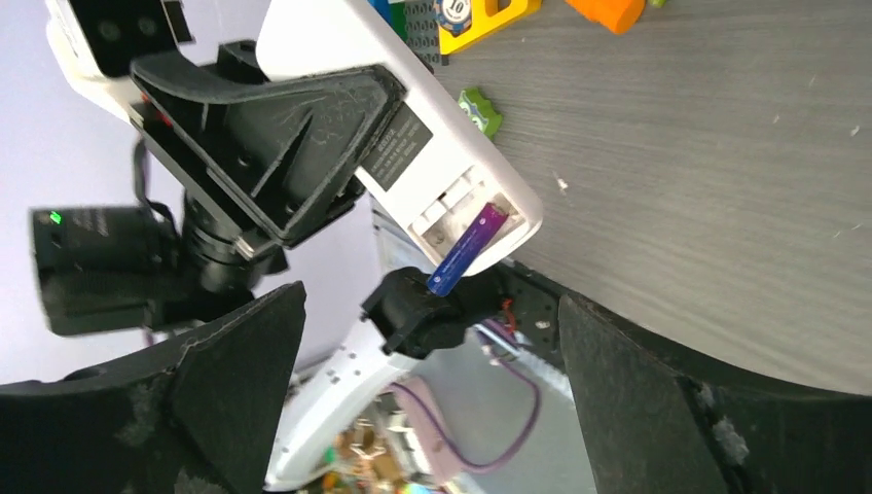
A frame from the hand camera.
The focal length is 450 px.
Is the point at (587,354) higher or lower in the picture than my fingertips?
lower
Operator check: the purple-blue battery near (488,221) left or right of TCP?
right
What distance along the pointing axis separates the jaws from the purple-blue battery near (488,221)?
approx. 3.3 centimetres
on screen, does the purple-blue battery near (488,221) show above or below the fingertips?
above
